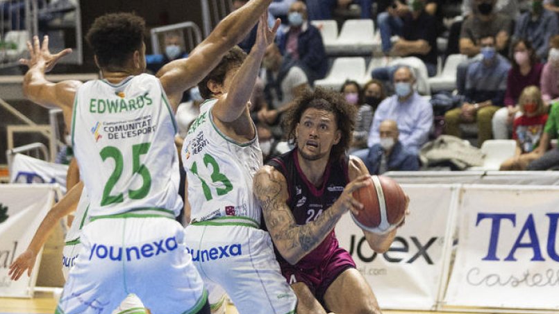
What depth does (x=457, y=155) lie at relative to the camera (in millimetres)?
14001

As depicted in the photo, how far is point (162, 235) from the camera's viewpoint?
16.2ft

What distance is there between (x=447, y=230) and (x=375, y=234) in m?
5.77

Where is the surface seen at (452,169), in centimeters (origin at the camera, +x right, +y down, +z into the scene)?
(196, 14, 1392)

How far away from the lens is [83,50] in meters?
22.0

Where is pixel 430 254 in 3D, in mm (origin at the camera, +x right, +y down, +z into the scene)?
(1408, 904, 11439)

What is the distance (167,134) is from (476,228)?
6.63 metres

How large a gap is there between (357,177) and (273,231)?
47 centimetres

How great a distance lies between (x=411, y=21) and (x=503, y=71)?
69.3 inches

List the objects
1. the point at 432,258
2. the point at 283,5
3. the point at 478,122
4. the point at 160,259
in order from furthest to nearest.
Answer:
the point at 283,5
the point at 478,122
the point at 432,258
the point at 160,259

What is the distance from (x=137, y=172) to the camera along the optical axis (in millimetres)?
5018

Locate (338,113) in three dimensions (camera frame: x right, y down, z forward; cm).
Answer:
(29, -21, 603)

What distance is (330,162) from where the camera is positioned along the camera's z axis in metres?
6.07

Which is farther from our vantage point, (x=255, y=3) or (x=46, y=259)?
(x=46, y=259)

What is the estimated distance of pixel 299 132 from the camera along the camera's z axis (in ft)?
19.7

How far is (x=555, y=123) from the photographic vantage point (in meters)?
13.5

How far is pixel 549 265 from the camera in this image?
10.9 m

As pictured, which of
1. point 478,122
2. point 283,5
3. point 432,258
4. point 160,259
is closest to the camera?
point 160,259

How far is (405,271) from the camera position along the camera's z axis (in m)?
11.5

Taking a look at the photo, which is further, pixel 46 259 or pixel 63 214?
pixel 46 259

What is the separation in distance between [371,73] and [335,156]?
33.0 ft

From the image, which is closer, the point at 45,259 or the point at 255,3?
the point at 255,3

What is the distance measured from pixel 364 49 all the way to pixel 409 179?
5.22m
